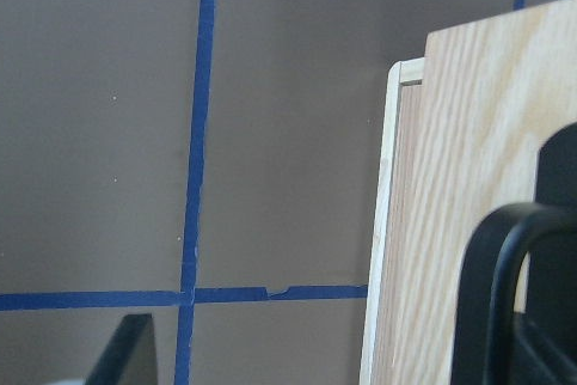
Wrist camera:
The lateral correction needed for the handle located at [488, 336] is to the right.
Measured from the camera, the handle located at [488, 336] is 13.6 centimeters away.
